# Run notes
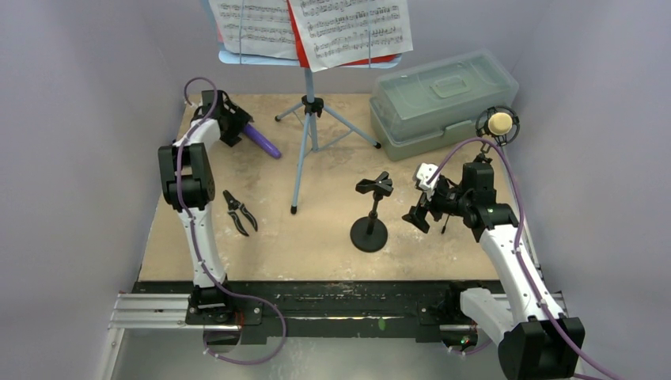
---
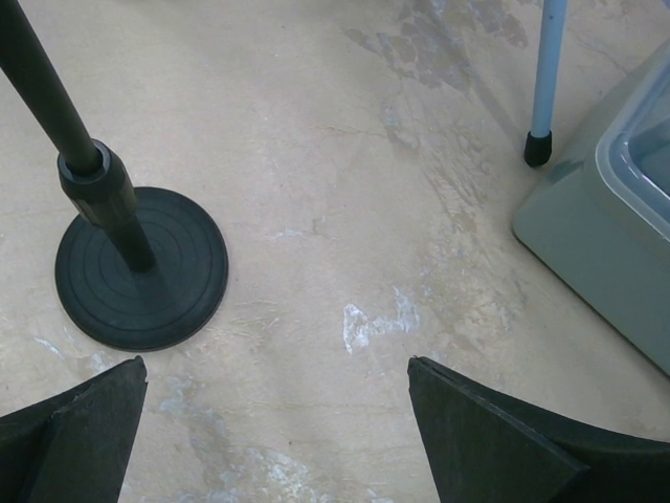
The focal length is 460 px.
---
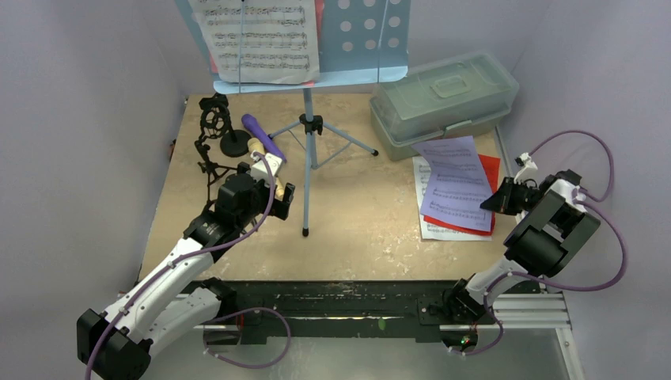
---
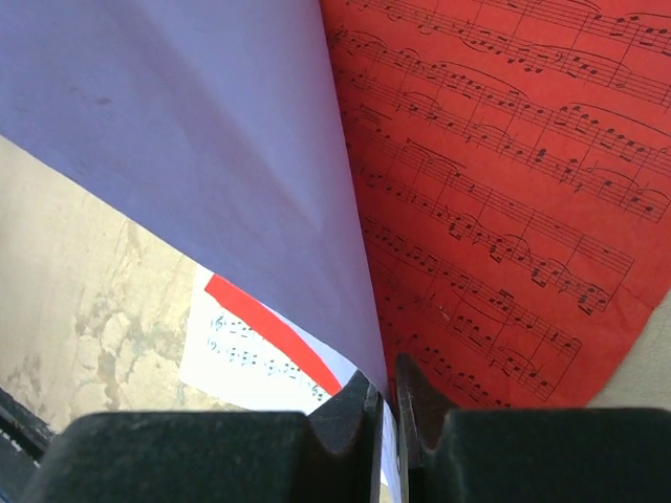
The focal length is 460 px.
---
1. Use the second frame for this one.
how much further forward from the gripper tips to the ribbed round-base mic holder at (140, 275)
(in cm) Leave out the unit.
12.1
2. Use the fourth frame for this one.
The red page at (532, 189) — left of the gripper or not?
Nope
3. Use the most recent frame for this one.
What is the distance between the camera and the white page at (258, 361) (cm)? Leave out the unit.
26.3
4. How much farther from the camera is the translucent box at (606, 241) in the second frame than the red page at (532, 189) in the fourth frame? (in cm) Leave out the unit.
9.5
